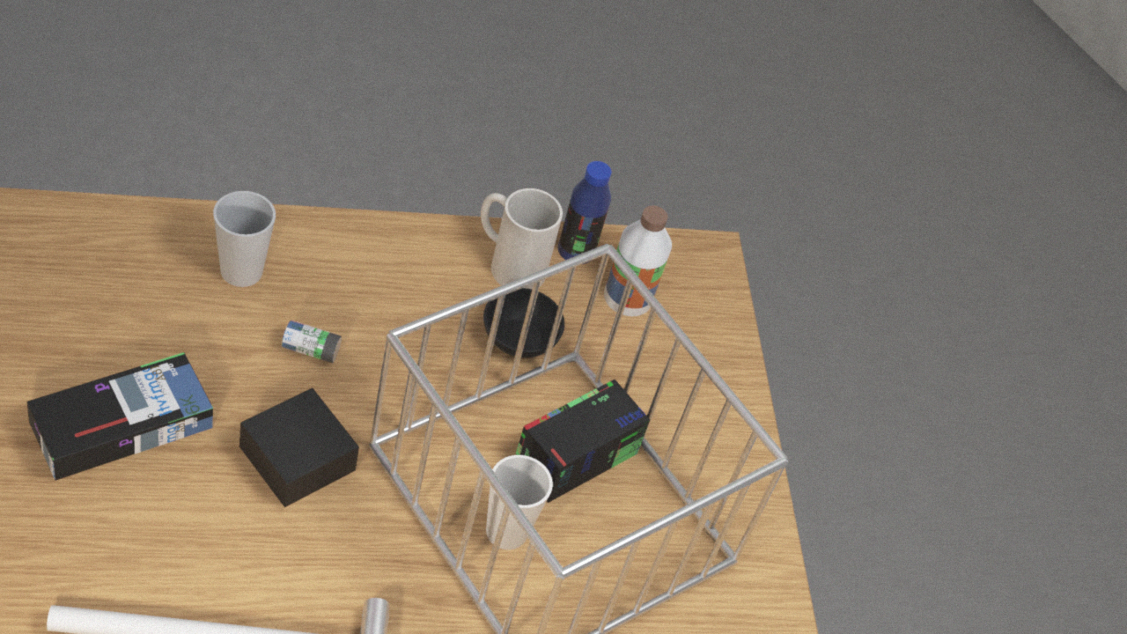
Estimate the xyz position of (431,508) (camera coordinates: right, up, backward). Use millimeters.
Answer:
(-144, -209, -1826)

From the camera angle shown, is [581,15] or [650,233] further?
[581,15]

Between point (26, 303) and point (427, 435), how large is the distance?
52.6cm

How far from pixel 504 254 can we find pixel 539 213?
0.225ft

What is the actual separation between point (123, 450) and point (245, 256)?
0.272 metres

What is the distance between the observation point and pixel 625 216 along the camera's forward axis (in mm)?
3432

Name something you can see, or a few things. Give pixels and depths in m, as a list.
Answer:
- cup (243, 236): 1.887 m
- battery (312, 341): 1.902 m

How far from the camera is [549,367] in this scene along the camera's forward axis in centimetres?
196.5

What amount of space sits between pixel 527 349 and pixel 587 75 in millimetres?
1792

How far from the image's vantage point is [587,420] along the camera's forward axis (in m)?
1.852

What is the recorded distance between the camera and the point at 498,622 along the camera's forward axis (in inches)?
68.54

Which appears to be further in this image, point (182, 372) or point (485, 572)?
point (182, 372)

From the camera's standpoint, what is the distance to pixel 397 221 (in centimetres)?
208.0

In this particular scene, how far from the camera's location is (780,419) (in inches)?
124.82

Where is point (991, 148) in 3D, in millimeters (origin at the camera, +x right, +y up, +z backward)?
(968, 381, -3773)

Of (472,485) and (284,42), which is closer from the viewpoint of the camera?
(472,485)

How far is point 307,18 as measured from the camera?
3.633 m

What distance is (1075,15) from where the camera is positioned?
159.51 inches
